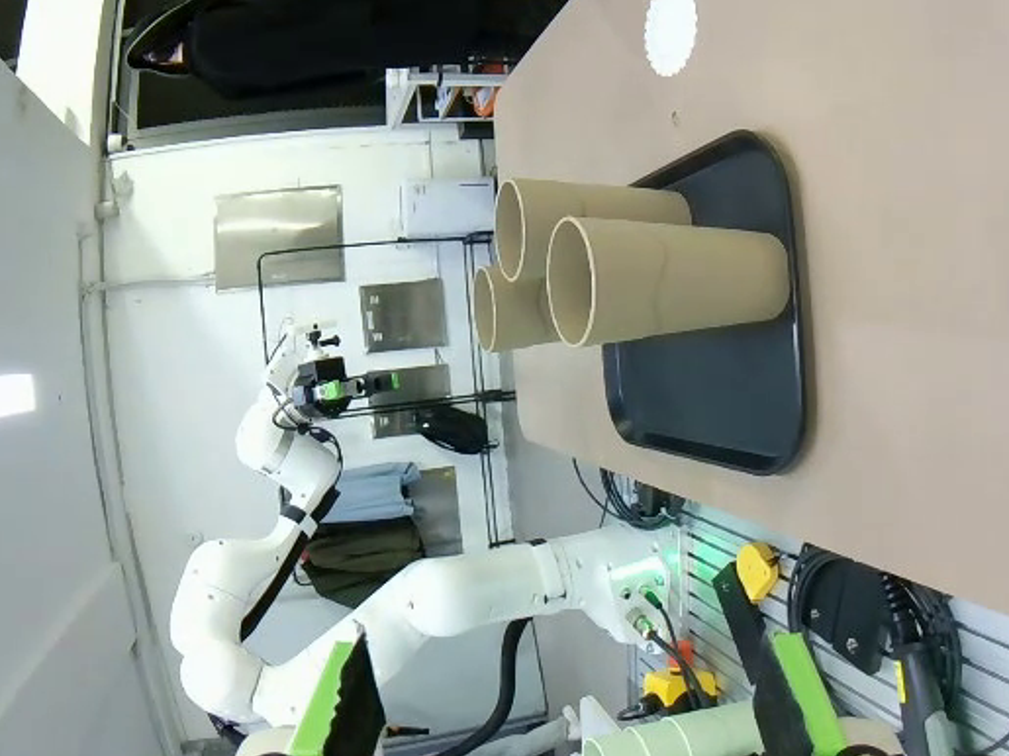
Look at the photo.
Question: Is the tall tan paper cup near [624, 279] narrow enough to fit between gripper fingers that open to 3.3 cm?
Answer: No

Question: To bring the tray near [712, 396] over to the tall tan paper cup, does the robot need to move it down or up in the image?
Answer: Up

Question: Is it left or right that the tray near [712, 396] needs to move in order to be horizontally centred in the image?
Answer: Left

